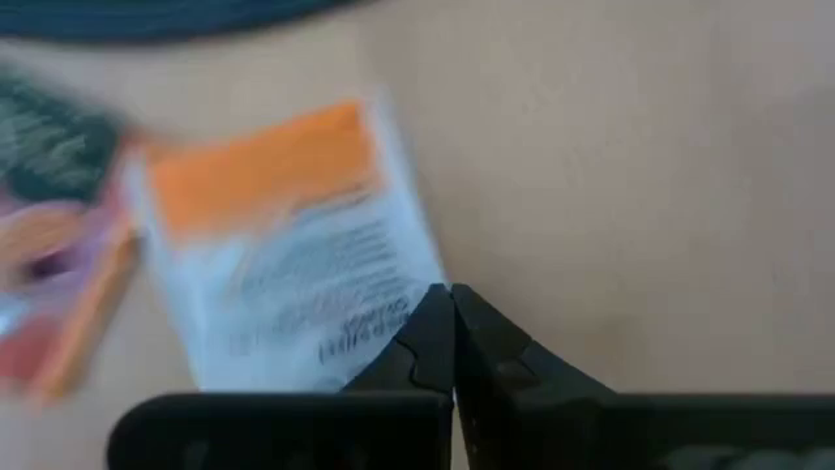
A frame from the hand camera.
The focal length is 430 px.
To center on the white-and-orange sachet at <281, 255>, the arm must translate left.
